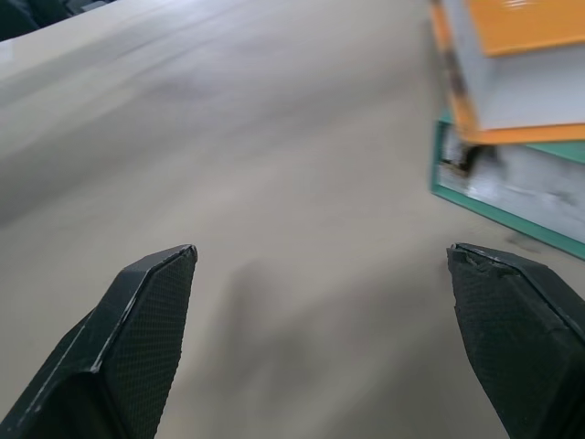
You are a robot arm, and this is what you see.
(1) What's the camera's distance to the spot at <115, 62> (cm)? Answer in JSON.
Solution: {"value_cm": 30.8}
(2) How far is the spot at <264, 119> from the spot at <571, 162> (cm)? Answer in JSON.
Solution: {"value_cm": 13.6}
(3) Which is farther away in this picture, the spot at <383, 336> or the spot at <264, 119>? Answer in JSON.
Solution: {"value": "spot at <264, 119>"}
(4) Is the camera closer to the spot at <395, 192> than to the spot at <571, 162>? Answer in JSON.
Solution: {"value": false}
(5) Which has the lower depth value, the spot at <387, 199> or the spot at <515, 115>? Answer in JSON.
Solution: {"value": "spot at <515, 115>"}
(6) I want to know how far the spot at <395, 192> is from the spot at <387, 199>. In cm, please. Answer in JSON.
Solution: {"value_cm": 0.5}
